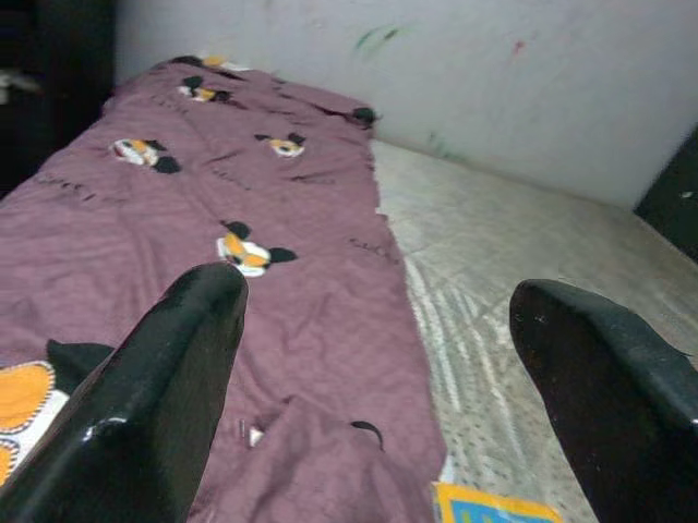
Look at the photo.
1. The surface at (305, 378) vs the surface at (564, 380), which is nearer the lens?
Options: the surface at (305, 378) | the surface at (564, 380)
the surface at (564, 380)
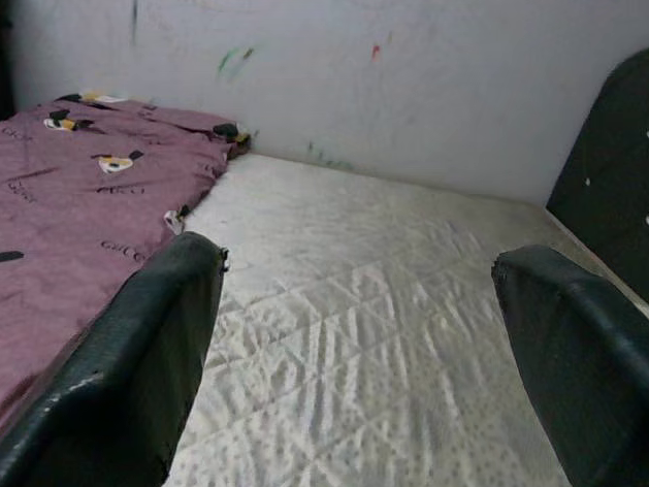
2. The surface at (368, 126) vs the surface at (41, 202), which is nearer the lens?
Options: the surface at (41, 202) | the surface at (368, 126)
the surface at (41, 202)
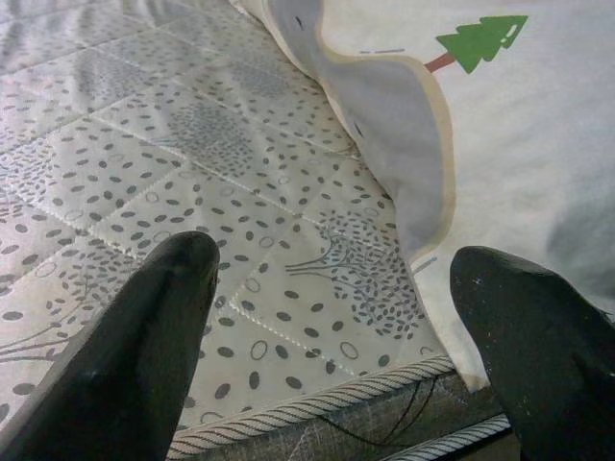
3. The surface at (16, 349) vs the surface at (406, 93), which is nearer the lens?
Options: the surface at (406, 93) | the surface at (16, 349)
the surface at (16, 349)
